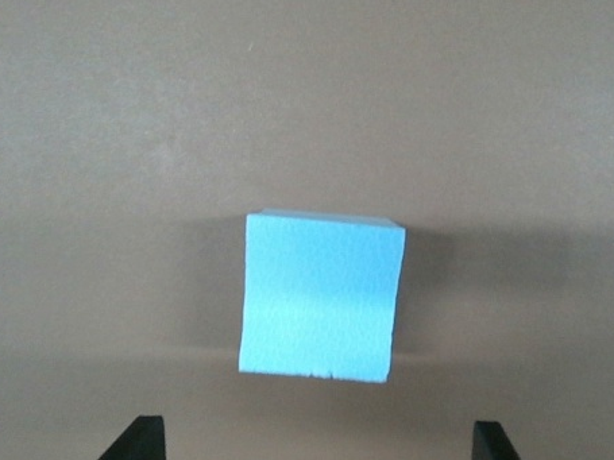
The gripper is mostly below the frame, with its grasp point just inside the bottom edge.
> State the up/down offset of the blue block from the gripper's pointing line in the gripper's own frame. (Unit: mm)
53 up
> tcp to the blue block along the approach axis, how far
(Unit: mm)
36
